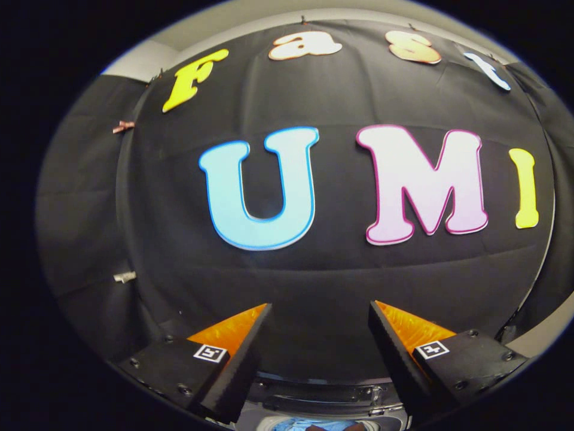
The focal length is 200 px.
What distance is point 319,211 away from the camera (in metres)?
0.43

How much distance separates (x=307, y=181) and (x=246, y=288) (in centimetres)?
35.1

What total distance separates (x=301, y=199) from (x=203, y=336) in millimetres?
381

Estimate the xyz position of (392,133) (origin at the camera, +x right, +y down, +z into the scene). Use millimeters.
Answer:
(238, -230, 377)

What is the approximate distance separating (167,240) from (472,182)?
908 millimetres

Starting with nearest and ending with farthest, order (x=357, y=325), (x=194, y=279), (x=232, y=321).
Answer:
(x=232, y=321) < (x=357, y=325) < (x=194, y=279)

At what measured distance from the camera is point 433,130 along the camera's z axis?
13.59 inches

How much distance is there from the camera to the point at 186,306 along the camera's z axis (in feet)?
1.90

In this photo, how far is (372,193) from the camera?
40.1cm

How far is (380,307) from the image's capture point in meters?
0.11

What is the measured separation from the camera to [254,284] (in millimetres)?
481

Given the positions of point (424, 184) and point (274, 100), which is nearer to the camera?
point (424, 184)

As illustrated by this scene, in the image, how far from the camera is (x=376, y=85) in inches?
14.67

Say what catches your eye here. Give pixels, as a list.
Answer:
- clothes (305,425)
- washing machine (323,398)

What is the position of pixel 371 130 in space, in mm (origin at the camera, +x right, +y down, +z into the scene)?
(188, -235, 390)

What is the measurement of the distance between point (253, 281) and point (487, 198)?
681mm

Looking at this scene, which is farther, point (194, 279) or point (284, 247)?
point (194, 279)

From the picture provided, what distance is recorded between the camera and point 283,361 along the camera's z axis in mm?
503
